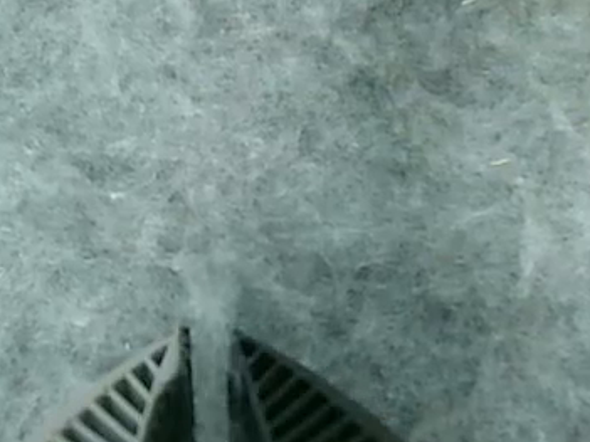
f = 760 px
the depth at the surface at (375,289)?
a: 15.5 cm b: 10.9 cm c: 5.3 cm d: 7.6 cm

a

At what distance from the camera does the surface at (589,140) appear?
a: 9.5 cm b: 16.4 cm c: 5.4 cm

b

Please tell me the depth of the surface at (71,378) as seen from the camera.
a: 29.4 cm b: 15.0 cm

b

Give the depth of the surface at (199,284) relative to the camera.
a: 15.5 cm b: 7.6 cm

a

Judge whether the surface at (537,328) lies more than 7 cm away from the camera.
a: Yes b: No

a

